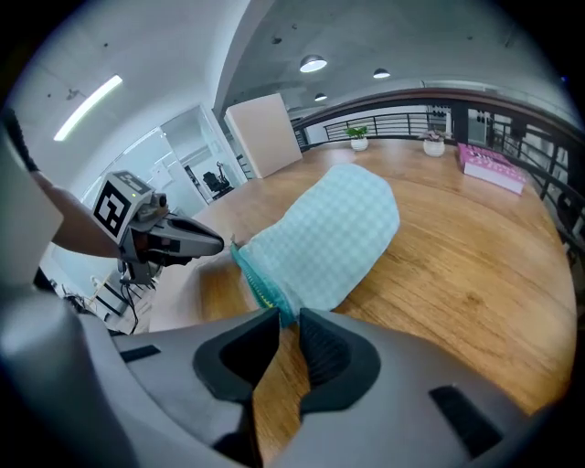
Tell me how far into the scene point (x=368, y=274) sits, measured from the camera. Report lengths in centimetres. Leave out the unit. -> 12
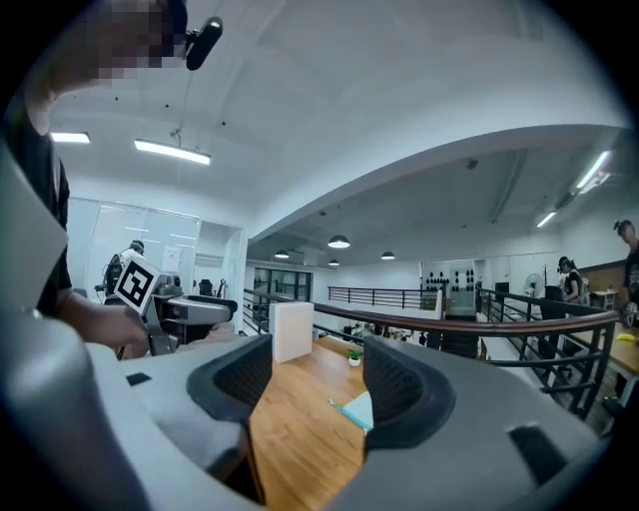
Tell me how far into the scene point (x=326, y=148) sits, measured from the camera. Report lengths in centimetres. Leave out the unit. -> 164
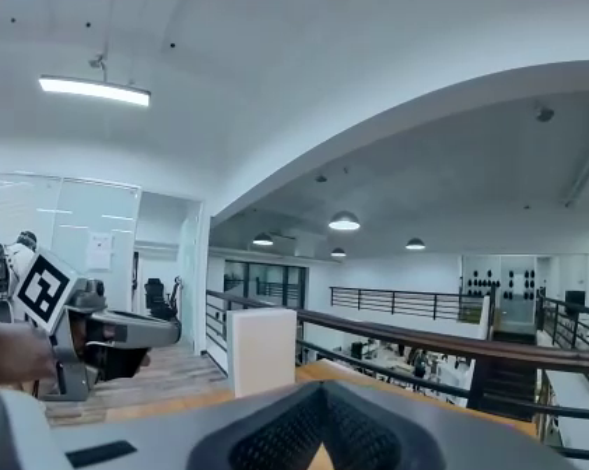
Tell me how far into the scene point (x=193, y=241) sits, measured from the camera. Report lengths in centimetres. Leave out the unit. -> 324
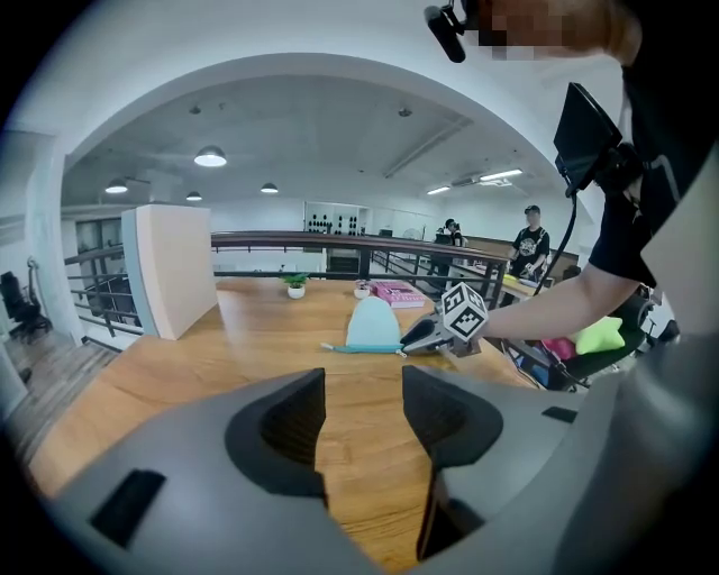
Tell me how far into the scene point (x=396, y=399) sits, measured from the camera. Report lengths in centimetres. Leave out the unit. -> 26
